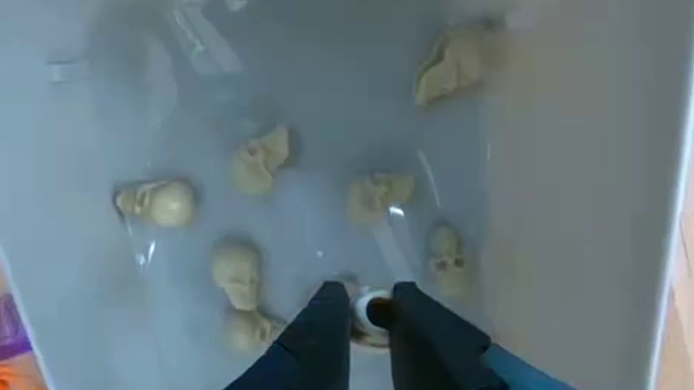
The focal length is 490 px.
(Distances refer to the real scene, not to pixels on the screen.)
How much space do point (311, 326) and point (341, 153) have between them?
3.41 inches

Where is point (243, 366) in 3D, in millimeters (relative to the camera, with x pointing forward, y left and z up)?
(181, 40, -66)

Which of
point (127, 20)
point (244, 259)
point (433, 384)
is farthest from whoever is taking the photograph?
point (244, 259)

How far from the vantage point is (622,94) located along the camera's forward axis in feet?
0.521

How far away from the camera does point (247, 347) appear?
17.2 cm

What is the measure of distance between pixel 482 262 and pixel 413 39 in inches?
3.13

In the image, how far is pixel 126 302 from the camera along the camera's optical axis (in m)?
0.173

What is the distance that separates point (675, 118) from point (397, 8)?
0.098m

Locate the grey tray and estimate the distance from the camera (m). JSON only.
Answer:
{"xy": [560, 174], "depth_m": 0.165}

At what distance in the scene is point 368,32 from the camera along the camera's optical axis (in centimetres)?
14.7

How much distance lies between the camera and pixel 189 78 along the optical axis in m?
0.150

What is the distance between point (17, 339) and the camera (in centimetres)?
17.5

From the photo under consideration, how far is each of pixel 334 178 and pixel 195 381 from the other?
0.320 feet

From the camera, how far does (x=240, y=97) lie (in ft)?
0.499

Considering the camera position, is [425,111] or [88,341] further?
[88,341]

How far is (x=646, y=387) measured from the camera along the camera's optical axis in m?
0.192

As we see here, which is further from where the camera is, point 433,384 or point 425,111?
point 425,111

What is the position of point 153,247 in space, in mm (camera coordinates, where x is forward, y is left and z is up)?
(165, 68, -18)

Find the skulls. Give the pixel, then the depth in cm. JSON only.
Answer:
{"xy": [240, 266], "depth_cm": 16.8}
